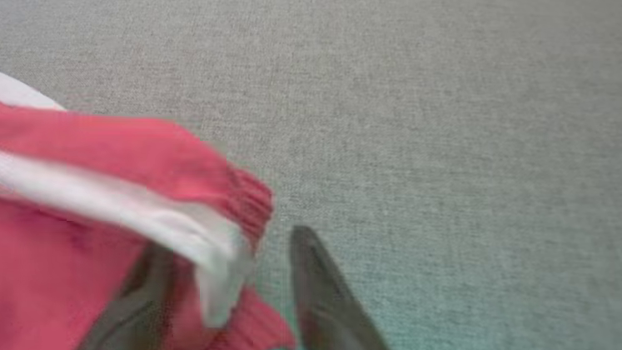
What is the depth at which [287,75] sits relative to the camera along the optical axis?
7.19 inches

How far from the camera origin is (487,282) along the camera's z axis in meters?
0.13

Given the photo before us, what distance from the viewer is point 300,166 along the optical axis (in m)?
0.15

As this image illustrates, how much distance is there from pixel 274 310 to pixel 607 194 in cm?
11.9

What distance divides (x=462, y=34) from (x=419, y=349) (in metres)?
0.15

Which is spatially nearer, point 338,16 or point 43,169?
point 43,169

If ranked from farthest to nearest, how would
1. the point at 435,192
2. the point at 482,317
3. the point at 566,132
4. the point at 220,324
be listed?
the point at 566,132, the point at 435,192, the point at 482,317, the point at 220,324

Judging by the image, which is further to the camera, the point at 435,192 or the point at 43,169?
the point at 435,192

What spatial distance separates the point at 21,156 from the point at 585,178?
183mm

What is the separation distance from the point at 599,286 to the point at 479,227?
0.04 meters

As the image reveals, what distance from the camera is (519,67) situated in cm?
19.6

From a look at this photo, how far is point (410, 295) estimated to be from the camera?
125 mm

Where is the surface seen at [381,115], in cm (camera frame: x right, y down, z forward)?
(2.6, -2.3, 17.0)

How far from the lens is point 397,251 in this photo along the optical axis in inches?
5.26

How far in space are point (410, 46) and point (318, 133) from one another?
7.1 centimetres

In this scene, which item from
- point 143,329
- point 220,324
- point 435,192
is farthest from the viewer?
point 435,192

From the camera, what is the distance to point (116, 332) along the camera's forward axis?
0.224 feet

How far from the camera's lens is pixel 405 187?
14.9 centimetres

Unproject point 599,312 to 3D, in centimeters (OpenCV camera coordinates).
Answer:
(8.1, 3.9, 12.8)

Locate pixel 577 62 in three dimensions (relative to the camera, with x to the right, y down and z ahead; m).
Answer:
(0.112, -0.048, 0.201)

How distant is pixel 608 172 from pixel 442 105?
5.9cm

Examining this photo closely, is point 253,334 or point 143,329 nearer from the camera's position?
point 143,329

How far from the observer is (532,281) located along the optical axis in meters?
0.13
